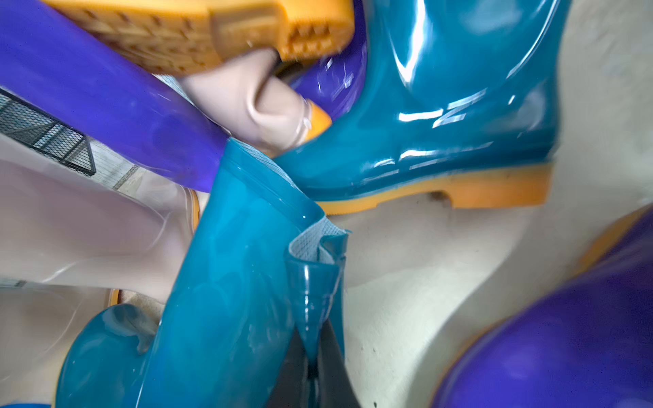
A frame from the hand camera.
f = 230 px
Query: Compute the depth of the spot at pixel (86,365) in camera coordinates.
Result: 19.6 cm.
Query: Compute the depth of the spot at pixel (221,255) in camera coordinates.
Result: 14.7 cm.
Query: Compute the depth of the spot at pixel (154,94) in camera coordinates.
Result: 17.7 cm.
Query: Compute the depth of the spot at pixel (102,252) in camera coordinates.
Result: 17.9 cm.
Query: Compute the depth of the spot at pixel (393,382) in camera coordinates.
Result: 18.1 cm.
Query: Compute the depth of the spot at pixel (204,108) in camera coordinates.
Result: 22.1 cm.
